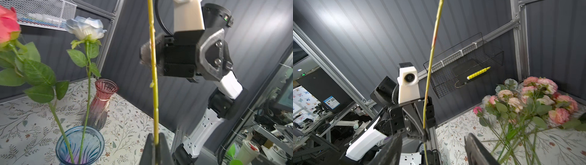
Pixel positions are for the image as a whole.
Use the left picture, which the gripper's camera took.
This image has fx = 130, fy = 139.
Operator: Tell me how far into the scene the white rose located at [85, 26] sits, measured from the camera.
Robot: 30.9 cm or so.
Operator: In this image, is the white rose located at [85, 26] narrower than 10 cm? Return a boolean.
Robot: True
